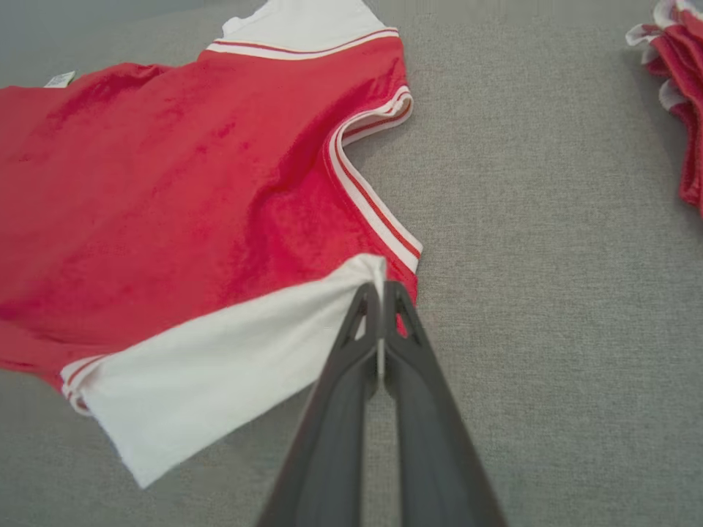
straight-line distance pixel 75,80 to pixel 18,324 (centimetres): 22.3
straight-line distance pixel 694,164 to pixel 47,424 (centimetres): 42.8
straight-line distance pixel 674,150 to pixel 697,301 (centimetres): 9.6
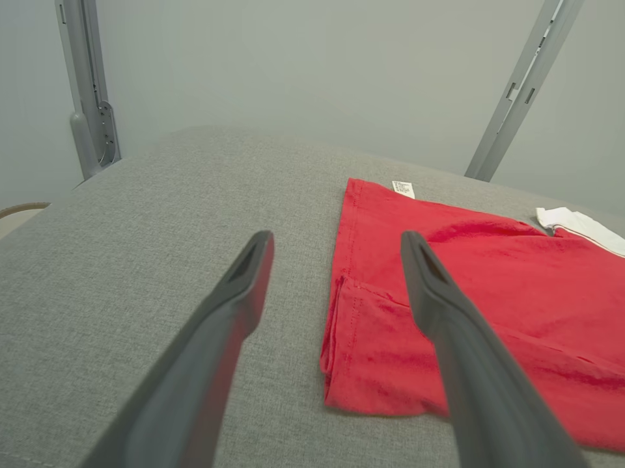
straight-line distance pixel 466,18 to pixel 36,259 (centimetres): 80.6
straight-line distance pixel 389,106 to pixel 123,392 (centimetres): 74.9
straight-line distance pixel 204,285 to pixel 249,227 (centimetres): 7.6
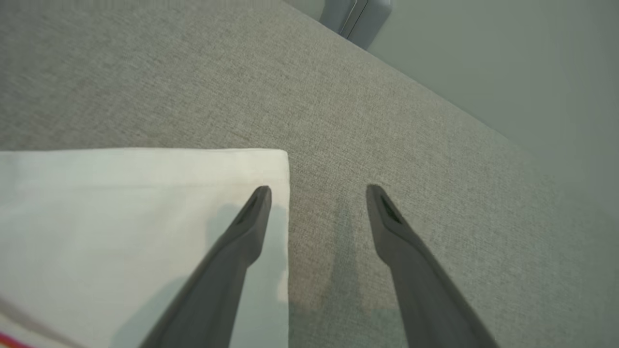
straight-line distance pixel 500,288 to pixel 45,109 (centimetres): 28.0
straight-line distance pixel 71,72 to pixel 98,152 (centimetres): 4.5
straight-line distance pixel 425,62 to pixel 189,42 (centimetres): 44.1
